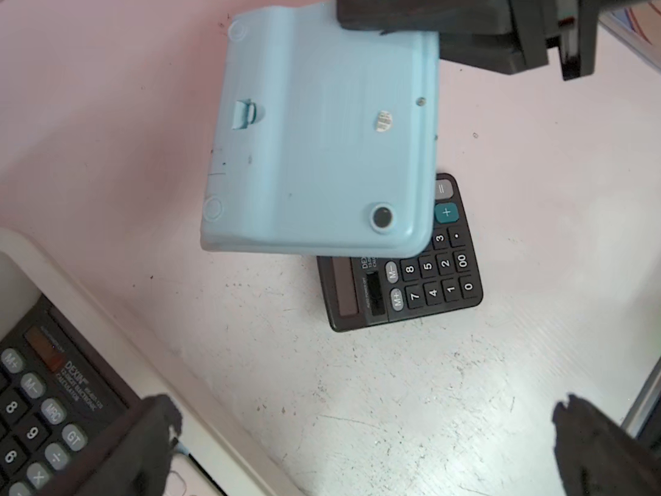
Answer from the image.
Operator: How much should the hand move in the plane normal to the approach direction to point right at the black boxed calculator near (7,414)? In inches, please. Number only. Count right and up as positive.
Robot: -8.9, -5.9
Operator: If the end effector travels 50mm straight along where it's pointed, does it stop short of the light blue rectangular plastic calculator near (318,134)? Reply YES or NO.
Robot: YES
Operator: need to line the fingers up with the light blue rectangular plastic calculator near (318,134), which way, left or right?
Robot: left
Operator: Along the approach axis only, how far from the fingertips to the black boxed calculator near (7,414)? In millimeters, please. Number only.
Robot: 111
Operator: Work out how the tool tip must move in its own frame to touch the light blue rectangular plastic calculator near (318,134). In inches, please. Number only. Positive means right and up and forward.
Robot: -0.7, 1.1, 4.2
